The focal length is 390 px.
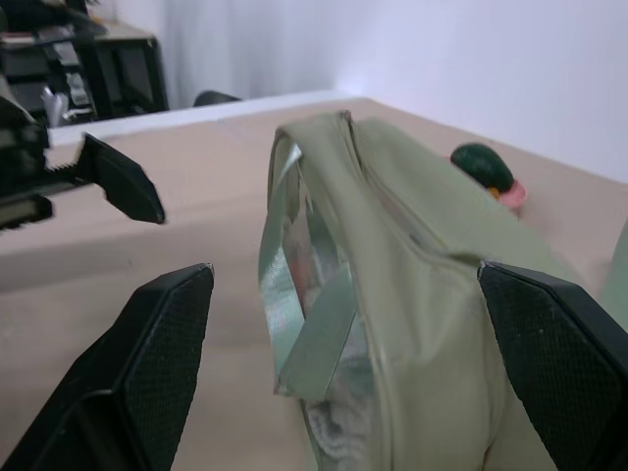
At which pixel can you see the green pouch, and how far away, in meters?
(412, 276), 0.108 meters

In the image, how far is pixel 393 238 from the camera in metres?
0.122

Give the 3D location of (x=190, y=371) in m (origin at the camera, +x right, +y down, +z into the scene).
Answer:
(-0.026, 0.030, 0.083)

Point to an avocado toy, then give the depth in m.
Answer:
[481, 166], 0.509 m

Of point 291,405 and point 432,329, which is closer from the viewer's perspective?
point 432,329

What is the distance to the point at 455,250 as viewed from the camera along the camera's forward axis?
11.0 cm

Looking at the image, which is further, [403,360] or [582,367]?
[403,360]

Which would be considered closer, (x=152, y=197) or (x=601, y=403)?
(x=601, y=403)

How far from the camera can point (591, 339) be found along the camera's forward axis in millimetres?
64

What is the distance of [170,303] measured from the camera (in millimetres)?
73

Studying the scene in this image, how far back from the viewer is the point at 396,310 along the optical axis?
0.100 m

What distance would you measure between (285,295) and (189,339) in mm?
136

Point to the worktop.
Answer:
[148, 265]

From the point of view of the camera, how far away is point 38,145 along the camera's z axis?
0.645ft

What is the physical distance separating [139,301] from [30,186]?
6.67 inches

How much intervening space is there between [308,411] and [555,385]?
17.8 centimetres

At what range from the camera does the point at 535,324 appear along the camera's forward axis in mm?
77

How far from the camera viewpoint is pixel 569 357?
0.221ft

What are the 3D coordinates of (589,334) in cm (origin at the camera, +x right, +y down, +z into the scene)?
(4.7, 1.7, 6.4)

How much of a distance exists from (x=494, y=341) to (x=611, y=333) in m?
0.033
